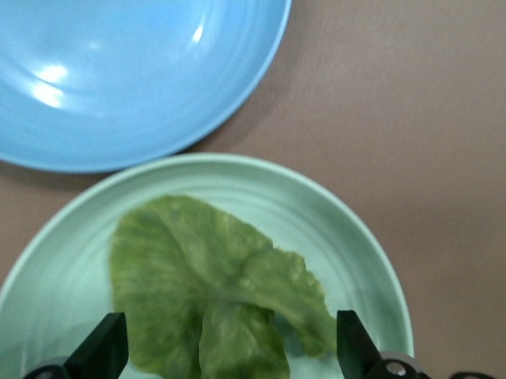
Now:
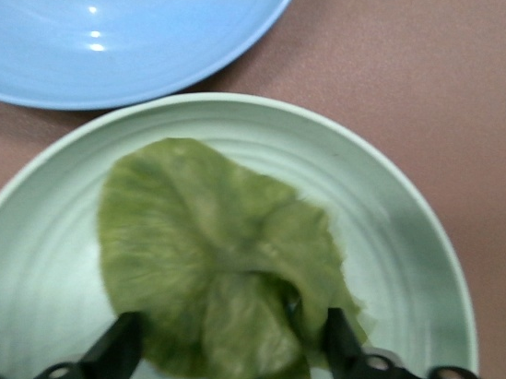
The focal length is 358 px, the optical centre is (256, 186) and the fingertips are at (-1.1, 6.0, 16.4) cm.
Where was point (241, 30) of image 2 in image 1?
[225, 96]
